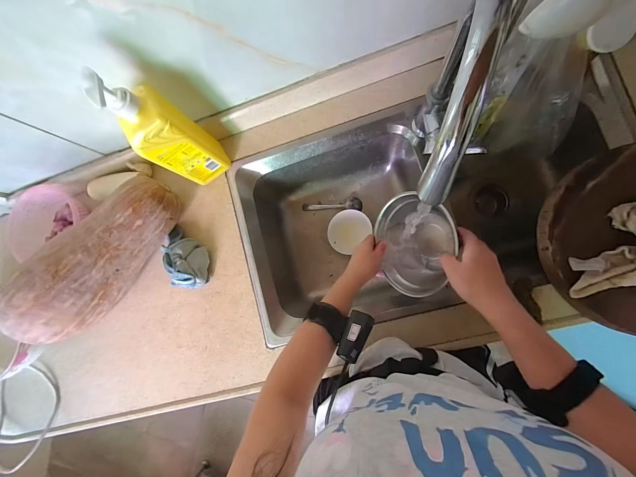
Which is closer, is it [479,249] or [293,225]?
[479,249]

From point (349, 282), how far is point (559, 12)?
0.401 metres

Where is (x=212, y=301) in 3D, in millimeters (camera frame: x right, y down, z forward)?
(-224, 133, 588)

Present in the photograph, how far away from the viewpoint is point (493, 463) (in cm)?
18.0

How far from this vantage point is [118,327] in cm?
61.5

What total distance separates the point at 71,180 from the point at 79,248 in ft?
0.734

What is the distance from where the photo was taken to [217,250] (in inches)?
23.16

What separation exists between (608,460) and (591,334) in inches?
32.24

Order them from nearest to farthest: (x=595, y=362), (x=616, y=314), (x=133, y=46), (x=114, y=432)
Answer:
(x=133, y=46) < (x=616, y=314) < (x=595, y=362) < (x=114, y=432)

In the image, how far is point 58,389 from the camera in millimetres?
625

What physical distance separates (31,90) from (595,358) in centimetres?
135.2

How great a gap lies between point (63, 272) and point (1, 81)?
281mm

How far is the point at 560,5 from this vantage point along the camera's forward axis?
0.927 ft

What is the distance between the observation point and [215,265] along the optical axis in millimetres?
586

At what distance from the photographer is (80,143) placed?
529 millimetres

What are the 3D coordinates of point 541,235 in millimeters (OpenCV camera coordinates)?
(377, -5, 470)

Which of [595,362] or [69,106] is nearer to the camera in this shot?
[69,106]

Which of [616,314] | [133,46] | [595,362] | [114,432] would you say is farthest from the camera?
[114,432]

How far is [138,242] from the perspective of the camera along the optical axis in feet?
1.705

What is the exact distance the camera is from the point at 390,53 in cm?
50.1

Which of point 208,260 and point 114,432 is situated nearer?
point 208,260

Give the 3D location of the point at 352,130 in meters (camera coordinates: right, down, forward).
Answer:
(0.071, -0.218, 0.562)

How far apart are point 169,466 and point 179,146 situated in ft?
5.819
